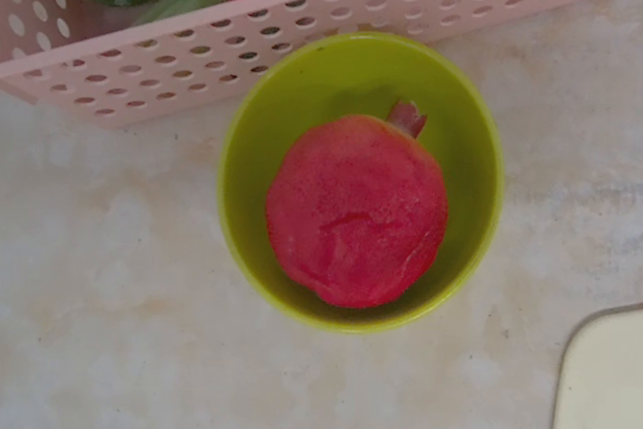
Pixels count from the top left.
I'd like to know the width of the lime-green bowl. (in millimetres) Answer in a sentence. The lime-green bowl measures 110mm across.
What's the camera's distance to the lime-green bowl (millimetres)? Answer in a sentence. The image puts the lime-green bowl at a depth of 260mm.
